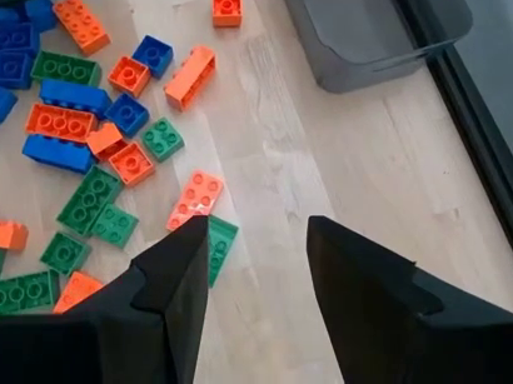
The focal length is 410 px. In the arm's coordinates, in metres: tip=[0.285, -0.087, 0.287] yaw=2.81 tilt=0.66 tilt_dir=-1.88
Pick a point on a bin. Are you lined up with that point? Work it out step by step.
Bin: at (372, 3)
Going straight down, the gripper lands at: (241, 272)
Error right in the picture ≈ 0.155 m
Error up in the picture ≈ 0.302 m
Picture right, in the arm's axes = (cos(yaw), sin(yaw)) = (cos(2.81), sin(2.81)) = (-0.946, 0.326)
Picture up, in the arm's axes = (-sin(yaw), cos(yaw)) = (-0.326, -0.946)
Move = error right · picture right + error up · picture up = 0.155 · (-0.946, 0.326) + 0.302 · (-0.326, -0.946) = (-0.245, -0.235) m
Target = tip + move = (0.285, -0.087) + (-0.245, -0.235) = (0.040, -0.322) m
Length of the move = √((-0.245)² + (-0.235)²) = 0.339 m
Lined up (within 0.02 m)? 0.339 ≥ 0.02, so no
